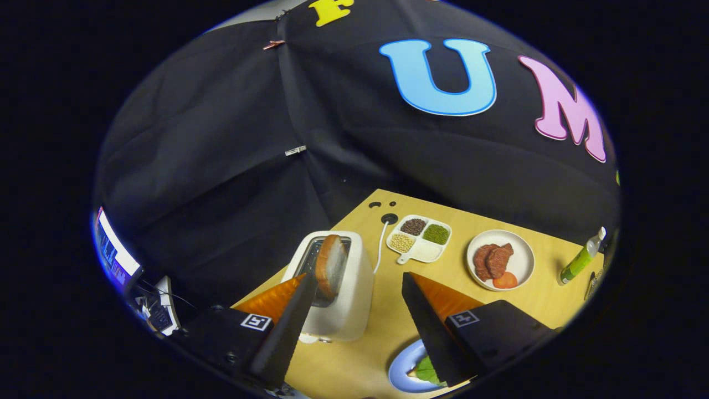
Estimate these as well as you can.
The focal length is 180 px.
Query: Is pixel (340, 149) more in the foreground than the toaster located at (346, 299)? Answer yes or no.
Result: No
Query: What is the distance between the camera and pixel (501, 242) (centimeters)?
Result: 36.1 centimeters
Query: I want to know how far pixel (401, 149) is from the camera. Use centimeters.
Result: 56.0 centimeters
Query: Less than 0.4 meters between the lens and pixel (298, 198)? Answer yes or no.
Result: No
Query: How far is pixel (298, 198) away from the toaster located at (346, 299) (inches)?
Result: 26.8 inches
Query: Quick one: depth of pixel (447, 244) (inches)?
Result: 15.9 inches
